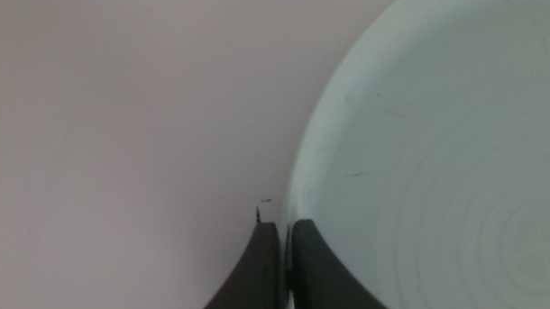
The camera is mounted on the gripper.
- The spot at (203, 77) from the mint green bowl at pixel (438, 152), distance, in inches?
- Around 3.7 inches
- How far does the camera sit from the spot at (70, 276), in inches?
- Around 5.6 inches
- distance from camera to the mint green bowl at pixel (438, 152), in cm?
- Around 15.6 centimetres
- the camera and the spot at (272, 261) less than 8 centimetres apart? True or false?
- False
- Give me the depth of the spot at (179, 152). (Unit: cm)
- Around 15.0 centimetres
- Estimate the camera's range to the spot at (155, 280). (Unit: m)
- Around 0.145 metres
